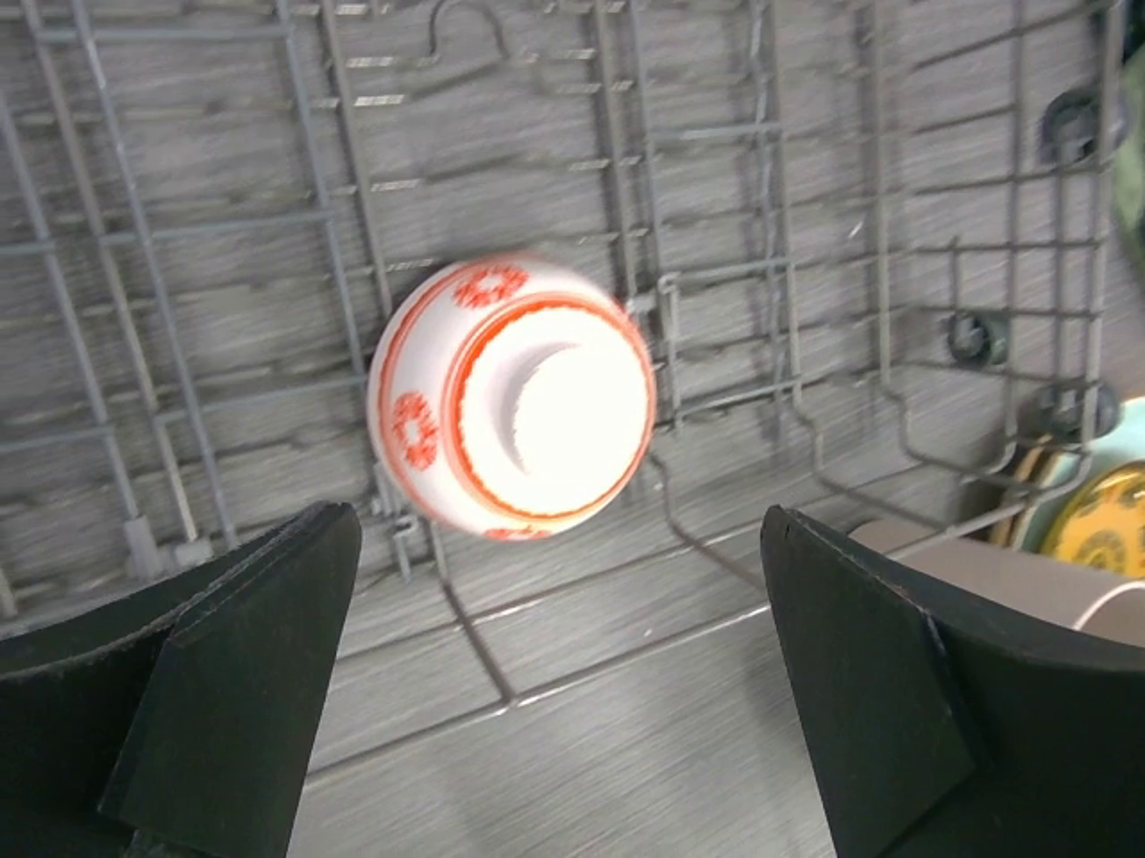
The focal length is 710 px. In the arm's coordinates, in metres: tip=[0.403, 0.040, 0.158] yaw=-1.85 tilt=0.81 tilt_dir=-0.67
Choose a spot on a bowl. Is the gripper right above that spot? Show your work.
Bowl: pixel (510, 406)
Where the gripper would land: (458, 450)
Offset right in the picture ≈ 0.013 m
Offset up in the picture ≈ 0.015 m
Picture right, in the arm's axes = (cos(yaw), sin(yaw)) = (cos(-1.85), sin(-1.85)) = (-0.276, -0.961)
Picture up, in the arm's axes = (-sin(yaw), cos(yaw)) = (0.961, -0.276)
Move = offset right * picture right + offset up * picture up = 0.013 * (-0.276, -0.961) + 0.015 * (0.961, -0.276) = (0.011, -0.017) m
Goal = tip + move = (0.403, 0.040) + (0.011, -0.017) = (0.414, 0.023) m
Distance to move = sqrt(0.011^2 + (-0.017)^2) = 0.02025 m
Lined up (within 0.02 m)? 0.02025 >= 0.02, so no
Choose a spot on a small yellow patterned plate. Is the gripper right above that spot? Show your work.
Small yellow patterned plate: pixel (1099, 531)
Where the gripper would land: (458, 450)
Offset right in the picture ≈ 0.407 m
Offset up in the picture ≈ -0.083 m
Picture right, in the arm's axes = (cos(yaw), sin(yaw)) = (cos(-1.85), sin(-1.85)) = (-0.276, -0.961)
Picture up, in the arm's axes = (-sin(yaw), cos(yaw)) = (0.961, -0.276)
Move = offset right * picture right + offset up * picture up = 0.407 * (-0.276, -0.961) + (-0.083) * (0.961, -0.276) = (-0.192, -0.368) m
Goal = tip + move = (0.403, 0.040) + (-0.192, -0.368) = (0.211, -0.328) m
Distance to move = sqrt((-0.192)^2 + (-0.368)^2) = 0.415 m
Lined up (within 0.02 m)? 0.415 >= 0.02, so no
